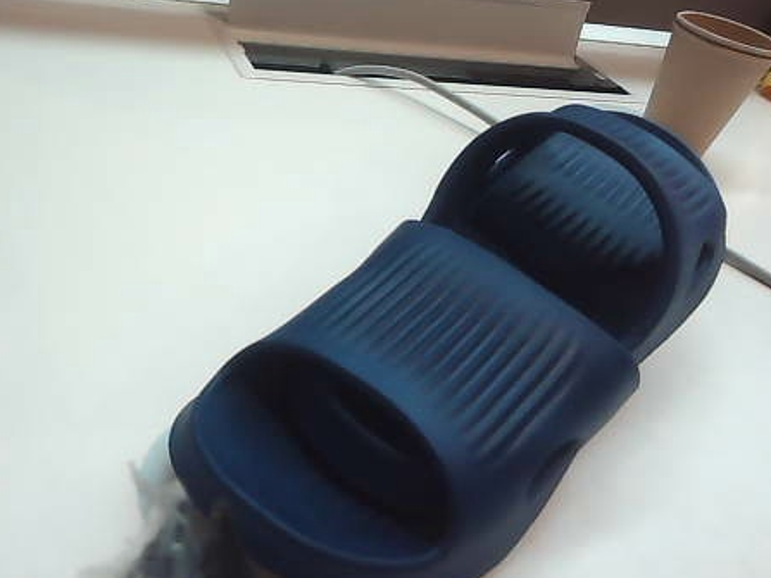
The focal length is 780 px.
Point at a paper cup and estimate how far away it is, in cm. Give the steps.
Position in the image: (716, 59)
Edges: (667, 49), (743, 100)
Size in pixels = √((743 - 667)² + (100 - 49)²) = 92 px
Physical size ≈ 6.7 cm
Distance = focal length × physical size / size in pixels = 780 × 6.7 / 92 = 56.8 cm
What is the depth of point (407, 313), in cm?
28.7
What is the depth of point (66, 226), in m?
0.39
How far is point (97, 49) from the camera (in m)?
0.58
